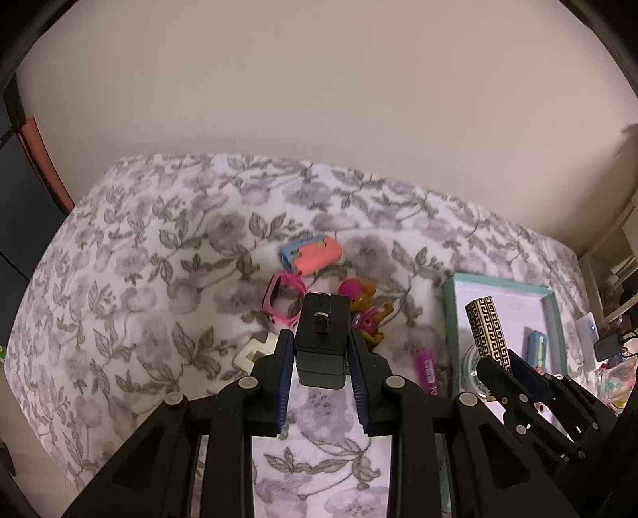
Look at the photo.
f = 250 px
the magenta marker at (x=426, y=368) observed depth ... 23.7 cm
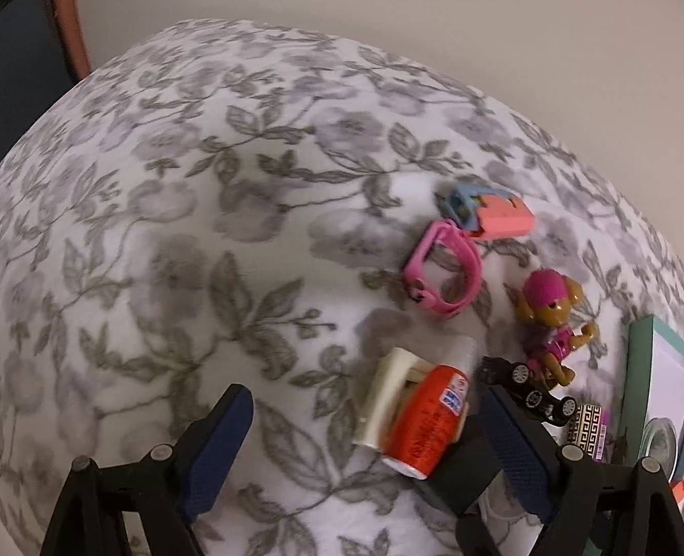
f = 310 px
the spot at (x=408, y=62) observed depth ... 33.1 cm
